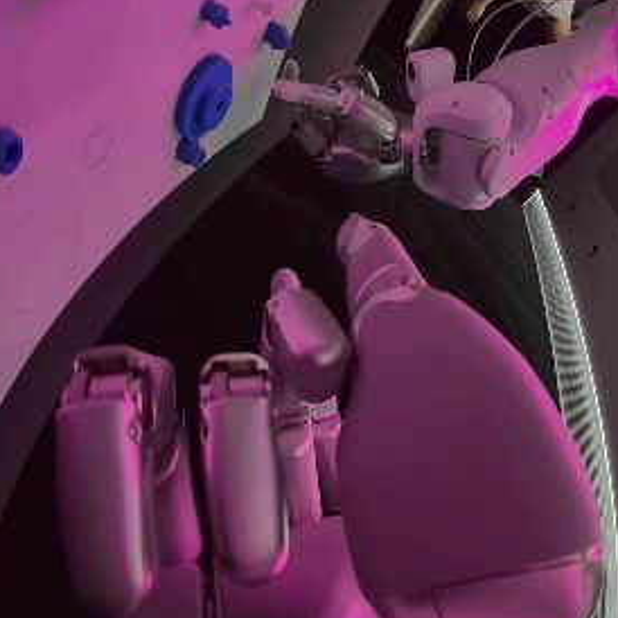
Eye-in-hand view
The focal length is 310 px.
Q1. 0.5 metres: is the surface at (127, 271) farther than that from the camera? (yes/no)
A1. no

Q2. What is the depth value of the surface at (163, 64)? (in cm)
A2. Somewhere near 17 centimetres.

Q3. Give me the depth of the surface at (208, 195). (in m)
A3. Close to 0.39 metres.

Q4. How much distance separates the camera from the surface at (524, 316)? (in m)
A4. Its depth is about 1.47 metres.

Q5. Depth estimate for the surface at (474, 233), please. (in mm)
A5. The depth is 1557 millimetres.

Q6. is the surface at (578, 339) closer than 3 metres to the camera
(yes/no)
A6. yes

